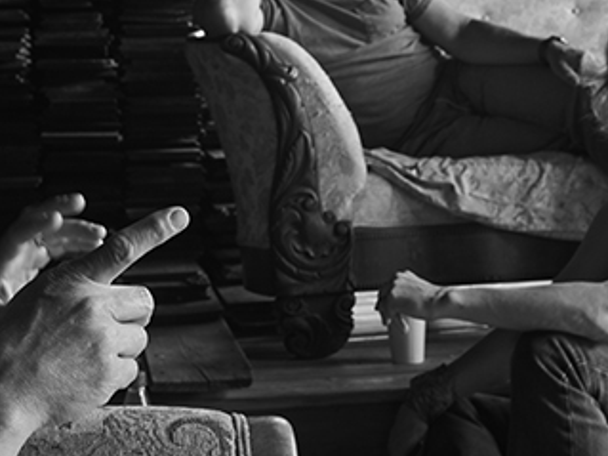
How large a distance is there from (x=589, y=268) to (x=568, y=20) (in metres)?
2.22

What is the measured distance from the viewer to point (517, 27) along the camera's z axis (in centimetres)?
460

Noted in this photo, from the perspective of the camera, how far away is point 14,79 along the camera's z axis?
4.77 metres

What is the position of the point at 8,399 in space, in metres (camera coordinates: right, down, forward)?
(-0.25, 0.14, 1.01)

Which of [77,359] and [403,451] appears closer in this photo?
[77,359]

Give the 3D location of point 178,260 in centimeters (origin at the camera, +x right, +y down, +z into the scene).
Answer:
(-52, 13, 503)

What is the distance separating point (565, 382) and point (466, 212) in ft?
5.30

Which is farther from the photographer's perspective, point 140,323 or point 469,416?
point 469,416

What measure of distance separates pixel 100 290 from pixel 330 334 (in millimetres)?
2660

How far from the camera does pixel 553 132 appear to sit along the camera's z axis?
13.9 feet

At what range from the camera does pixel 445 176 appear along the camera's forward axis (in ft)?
12.6

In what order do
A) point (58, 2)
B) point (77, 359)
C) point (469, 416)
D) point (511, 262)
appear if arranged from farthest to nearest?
point (58, 2)
point (511, 262)
point (469, 416)
point (77, 359)

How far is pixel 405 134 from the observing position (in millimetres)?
4402

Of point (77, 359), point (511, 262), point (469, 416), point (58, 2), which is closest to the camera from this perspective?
point (77, 359)

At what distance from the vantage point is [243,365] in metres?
3.41

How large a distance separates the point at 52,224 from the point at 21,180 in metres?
3.49

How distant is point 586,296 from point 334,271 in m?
1.56

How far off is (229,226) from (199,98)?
57 centimetres

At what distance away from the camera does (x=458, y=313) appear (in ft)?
7.43

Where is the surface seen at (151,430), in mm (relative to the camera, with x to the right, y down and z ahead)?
(-169, 223, 1356)

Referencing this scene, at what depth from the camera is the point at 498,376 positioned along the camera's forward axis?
8.53ft

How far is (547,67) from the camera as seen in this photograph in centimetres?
425

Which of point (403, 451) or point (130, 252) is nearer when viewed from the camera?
point (130, 252)
